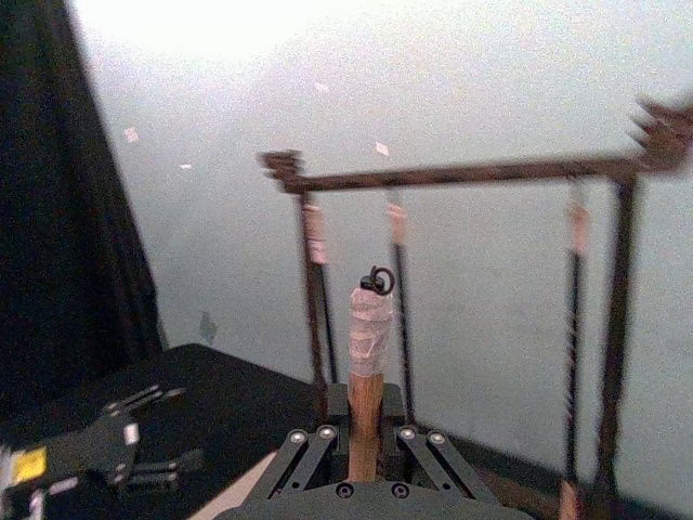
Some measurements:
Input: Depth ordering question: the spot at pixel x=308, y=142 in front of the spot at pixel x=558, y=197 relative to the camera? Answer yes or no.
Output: no
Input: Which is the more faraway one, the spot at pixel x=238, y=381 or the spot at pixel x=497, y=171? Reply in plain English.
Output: Probably the spot at pixel x=238, y=381.
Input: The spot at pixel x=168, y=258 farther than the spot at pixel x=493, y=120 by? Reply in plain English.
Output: The gap is 0.494 m.
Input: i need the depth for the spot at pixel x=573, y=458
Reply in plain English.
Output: Somewhere near 0.265 m.
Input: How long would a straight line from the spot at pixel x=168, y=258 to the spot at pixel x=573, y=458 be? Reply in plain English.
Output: 0.831 m
